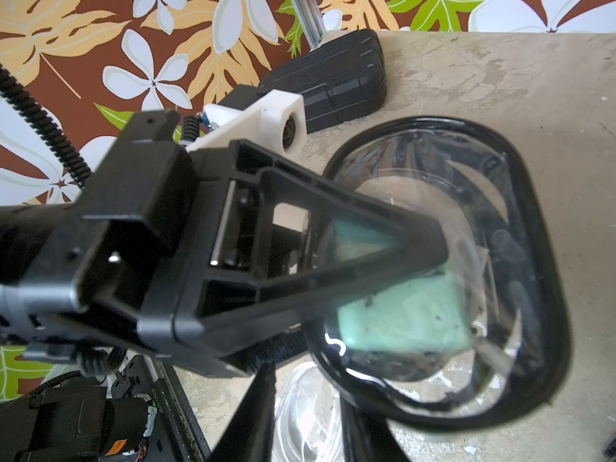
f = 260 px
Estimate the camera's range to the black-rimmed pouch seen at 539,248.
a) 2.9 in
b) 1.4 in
a
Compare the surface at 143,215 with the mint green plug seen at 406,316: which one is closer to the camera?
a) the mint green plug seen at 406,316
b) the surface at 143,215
b
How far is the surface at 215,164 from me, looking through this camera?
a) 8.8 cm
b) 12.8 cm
a
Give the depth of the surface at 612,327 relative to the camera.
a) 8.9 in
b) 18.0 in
a
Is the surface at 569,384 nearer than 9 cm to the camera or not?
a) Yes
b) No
b
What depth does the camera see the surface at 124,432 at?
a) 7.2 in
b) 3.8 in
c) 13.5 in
c
